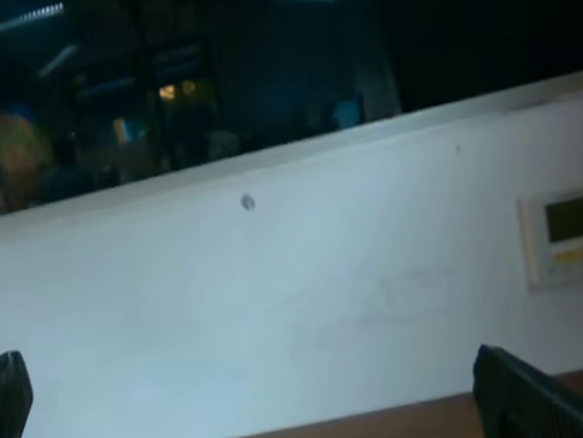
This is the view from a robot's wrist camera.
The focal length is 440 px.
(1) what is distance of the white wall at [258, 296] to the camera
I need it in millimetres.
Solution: It's about 594 mm away.
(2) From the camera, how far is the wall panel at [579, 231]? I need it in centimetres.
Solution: About 59.6 cm.
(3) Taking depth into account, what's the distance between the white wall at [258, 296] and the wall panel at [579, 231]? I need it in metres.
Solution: Around 0.417 m, point to point.
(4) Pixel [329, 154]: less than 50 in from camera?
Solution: Yes
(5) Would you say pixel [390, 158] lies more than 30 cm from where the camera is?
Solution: Yes
